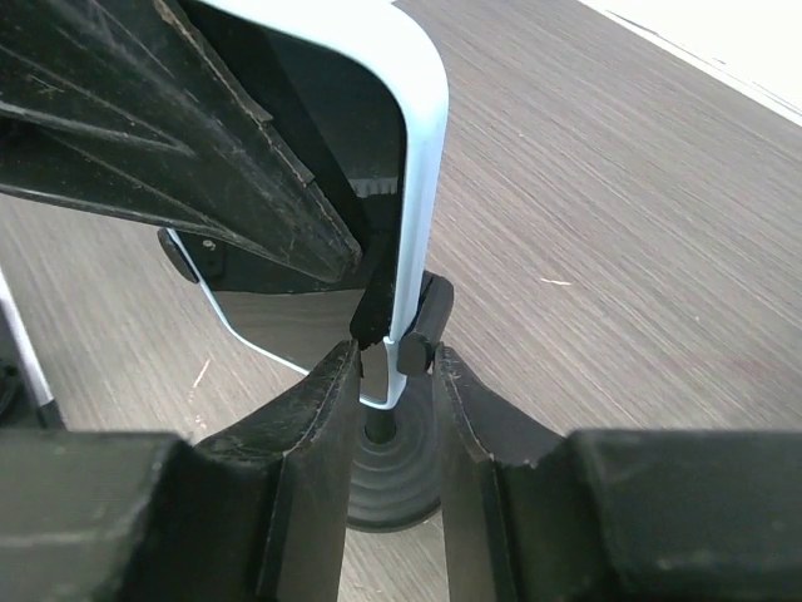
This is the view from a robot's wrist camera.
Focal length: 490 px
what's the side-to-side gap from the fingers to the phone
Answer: I'd say 4 millimetres to the left.
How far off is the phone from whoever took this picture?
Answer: 72 millimetres from the camera.
